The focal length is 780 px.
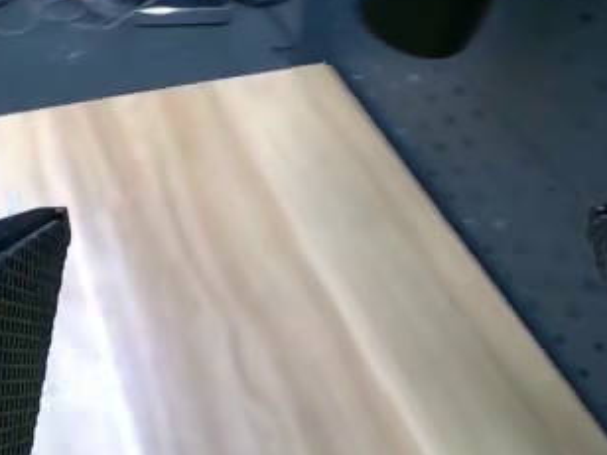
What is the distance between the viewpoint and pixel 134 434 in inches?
15.88

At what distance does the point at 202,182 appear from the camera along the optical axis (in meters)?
0.544

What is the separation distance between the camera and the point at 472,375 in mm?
452

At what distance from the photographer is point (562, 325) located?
453 mm

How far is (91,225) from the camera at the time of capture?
50.3 cm

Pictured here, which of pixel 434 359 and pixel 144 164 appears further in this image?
pixel 144 164

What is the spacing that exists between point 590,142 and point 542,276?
9.9 cm

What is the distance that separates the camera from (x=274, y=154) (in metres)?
0.574

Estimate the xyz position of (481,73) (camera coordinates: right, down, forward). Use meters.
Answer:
(0.107, -0.093, 0.468)

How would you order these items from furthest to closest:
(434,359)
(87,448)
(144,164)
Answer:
(144,164)
(434,359)
(87,448)

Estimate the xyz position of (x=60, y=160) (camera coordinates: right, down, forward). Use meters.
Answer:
(-0.174, -0.048, 0.545)

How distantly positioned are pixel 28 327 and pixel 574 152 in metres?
0.363

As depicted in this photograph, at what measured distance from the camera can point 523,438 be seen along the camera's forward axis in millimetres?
428

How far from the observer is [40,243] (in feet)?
0.302

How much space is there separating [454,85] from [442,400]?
197 mm

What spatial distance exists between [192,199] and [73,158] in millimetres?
94

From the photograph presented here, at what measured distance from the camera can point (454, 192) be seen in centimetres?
53.1

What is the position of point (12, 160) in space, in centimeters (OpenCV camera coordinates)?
(-20.7, -4.8, 53.9)

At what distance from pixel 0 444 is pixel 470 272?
0.451m

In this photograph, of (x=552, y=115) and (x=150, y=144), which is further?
(x=150, y=144)

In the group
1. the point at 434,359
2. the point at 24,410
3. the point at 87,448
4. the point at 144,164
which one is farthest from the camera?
the point at 144,164

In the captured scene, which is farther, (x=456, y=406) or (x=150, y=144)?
(x=150, y=144)

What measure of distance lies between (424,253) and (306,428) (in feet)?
0.507
